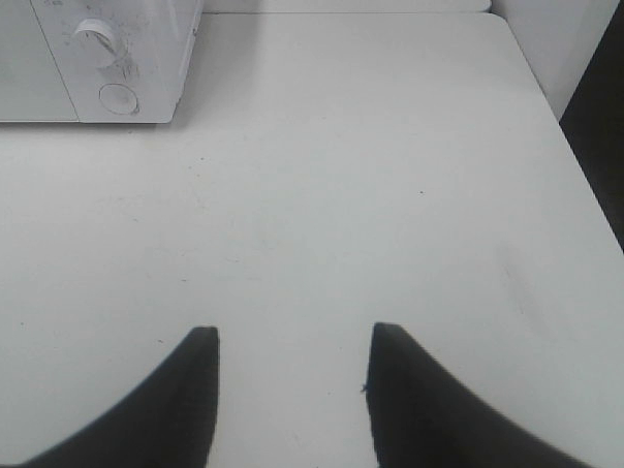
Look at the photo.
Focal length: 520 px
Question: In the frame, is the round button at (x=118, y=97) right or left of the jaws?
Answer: left

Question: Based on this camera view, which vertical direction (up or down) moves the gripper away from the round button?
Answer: down

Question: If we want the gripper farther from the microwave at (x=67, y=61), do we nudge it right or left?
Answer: right

